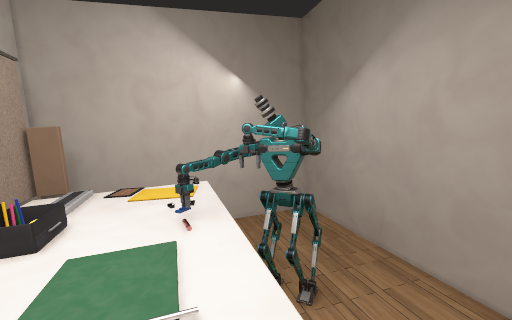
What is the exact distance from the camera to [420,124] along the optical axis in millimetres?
2037

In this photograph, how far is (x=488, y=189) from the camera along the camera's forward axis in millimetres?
1630

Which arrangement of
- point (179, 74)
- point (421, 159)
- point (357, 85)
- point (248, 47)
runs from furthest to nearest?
point (248, 47), point (179, 74), point (357, 85), point (421, 159)

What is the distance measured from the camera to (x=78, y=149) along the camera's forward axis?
117.07 inches

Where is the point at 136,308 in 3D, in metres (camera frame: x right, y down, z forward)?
(-0.330, 0.410, 0.721)

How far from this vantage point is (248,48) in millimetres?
3438

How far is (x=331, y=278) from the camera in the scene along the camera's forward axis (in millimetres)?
2100

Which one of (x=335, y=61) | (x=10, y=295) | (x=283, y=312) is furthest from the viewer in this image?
(x=335, y=61)

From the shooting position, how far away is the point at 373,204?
102.80 inches

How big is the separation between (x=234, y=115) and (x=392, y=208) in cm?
214.5

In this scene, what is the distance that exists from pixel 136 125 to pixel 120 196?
129.5 cm

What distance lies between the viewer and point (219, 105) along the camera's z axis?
3400 mm

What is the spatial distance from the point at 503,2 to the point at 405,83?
0.731 metres

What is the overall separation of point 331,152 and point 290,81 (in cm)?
118.6

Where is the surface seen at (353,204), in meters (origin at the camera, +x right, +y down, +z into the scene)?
(1.087, 0.496, 2.912)

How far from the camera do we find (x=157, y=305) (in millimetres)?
728

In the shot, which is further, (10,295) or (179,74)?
(179,74)

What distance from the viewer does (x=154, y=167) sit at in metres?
3.239

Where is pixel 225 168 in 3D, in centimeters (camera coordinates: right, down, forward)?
(-41.0, 11.4, 351.0)

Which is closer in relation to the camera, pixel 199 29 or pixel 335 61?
pixel 335 61

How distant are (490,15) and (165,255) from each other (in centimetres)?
218.6

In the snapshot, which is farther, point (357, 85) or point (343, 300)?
point (357, 85)

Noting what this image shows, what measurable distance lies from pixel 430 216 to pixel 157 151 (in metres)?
2.891
